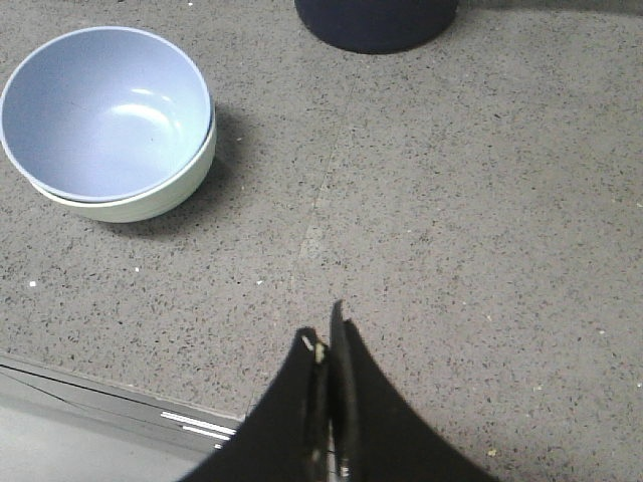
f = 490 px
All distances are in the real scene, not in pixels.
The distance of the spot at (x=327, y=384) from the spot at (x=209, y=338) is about 9 inches.
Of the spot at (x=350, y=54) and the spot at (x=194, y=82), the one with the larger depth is the spot at (x=350, y=54).
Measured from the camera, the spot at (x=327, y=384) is 4 inches away.
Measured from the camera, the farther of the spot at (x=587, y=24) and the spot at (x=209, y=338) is the spot at (x=587, y=24).
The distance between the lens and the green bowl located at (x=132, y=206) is 12 inches.
